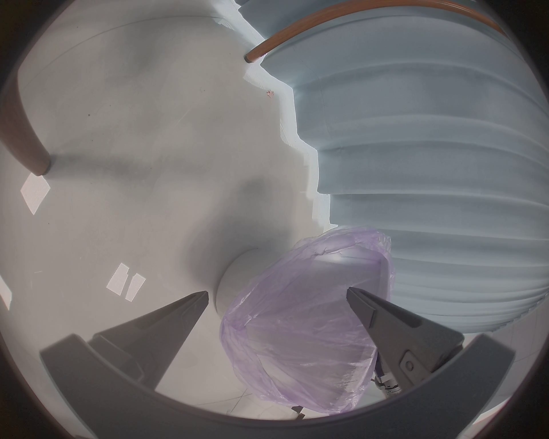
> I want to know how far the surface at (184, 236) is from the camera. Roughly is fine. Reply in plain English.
The depth is 19 cm.
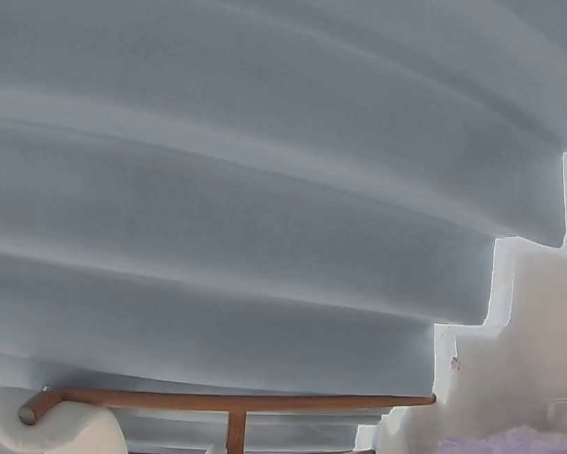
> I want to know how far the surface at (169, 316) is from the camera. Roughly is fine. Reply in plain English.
The depth is 57 cm.
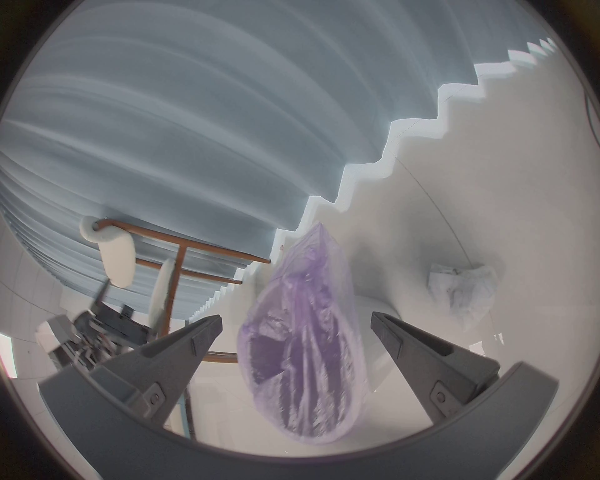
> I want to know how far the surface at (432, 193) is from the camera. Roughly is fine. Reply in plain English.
The depth is 29 cm.
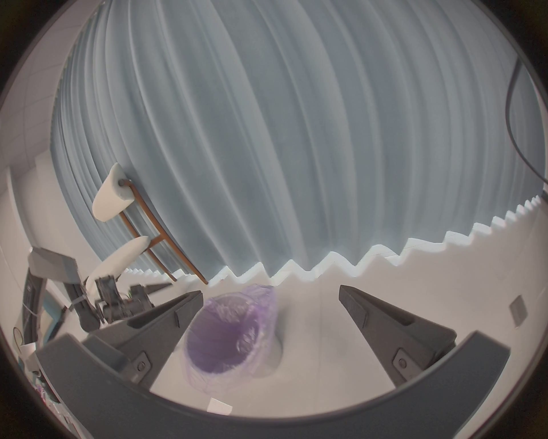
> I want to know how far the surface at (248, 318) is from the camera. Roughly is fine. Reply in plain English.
The depth is 32 cm.
